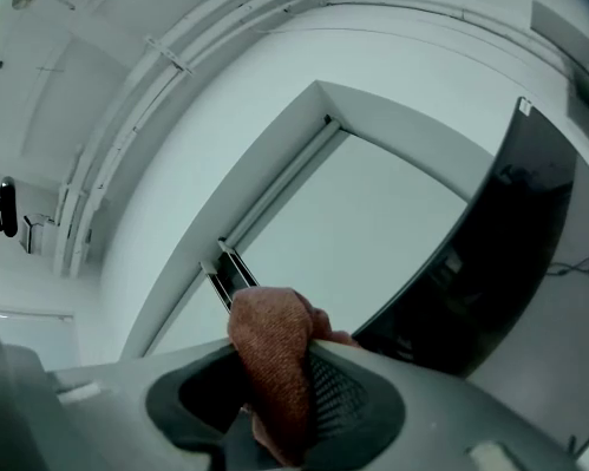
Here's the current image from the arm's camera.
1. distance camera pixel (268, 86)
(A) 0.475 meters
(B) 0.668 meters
B
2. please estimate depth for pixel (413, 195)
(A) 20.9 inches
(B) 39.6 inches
A
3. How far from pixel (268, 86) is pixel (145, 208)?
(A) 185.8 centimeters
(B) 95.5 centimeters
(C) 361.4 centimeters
B
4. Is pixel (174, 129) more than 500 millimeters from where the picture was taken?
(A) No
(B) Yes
B
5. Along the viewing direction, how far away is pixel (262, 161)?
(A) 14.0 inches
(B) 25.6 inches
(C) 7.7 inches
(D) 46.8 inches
B
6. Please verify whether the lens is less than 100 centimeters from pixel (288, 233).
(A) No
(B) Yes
B
